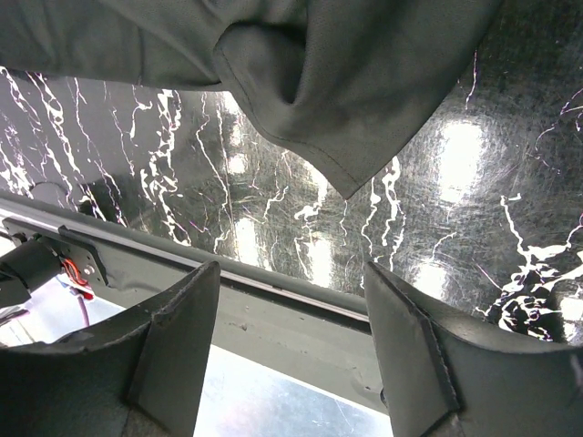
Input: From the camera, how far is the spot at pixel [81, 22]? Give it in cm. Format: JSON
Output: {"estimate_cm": 28}
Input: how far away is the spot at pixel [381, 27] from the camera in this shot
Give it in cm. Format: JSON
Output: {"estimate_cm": 18}
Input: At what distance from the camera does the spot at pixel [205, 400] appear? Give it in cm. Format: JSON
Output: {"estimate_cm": 59}
